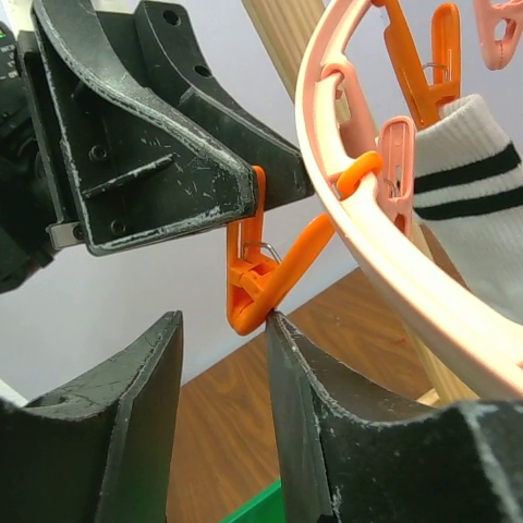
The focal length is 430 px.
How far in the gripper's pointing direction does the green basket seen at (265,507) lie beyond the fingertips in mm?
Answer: 12 mm
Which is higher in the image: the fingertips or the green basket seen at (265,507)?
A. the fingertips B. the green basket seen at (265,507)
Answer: A
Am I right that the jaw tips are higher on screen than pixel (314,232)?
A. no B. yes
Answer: A
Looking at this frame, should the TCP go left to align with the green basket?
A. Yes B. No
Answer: B
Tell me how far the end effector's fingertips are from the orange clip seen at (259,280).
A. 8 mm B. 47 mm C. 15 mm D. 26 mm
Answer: D
